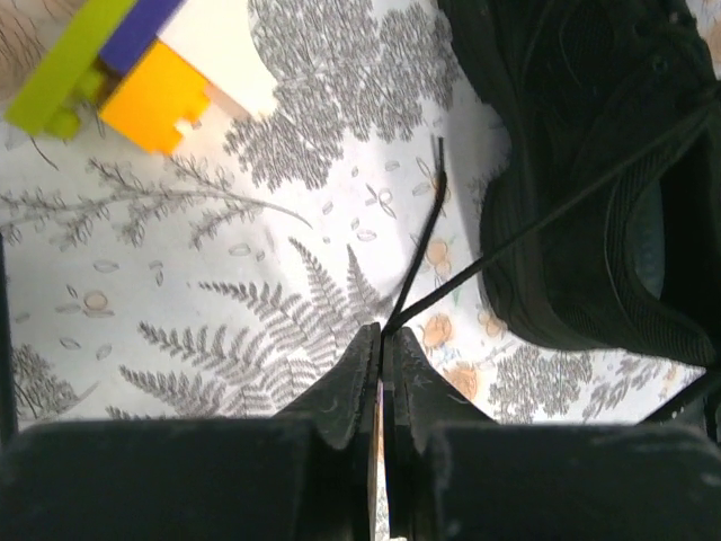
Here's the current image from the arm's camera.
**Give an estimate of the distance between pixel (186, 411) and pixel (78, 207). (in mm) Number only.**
96

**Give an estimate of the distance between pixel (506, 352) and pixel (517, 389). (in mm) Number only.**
28

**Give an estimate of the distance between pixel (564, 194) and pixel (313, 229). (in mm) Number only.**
110

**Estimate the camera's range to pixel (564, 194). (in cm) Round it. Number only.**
19

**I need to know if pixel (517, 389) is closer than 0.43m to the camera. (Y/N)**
Y

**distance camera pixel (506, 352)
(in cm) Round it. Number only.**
28

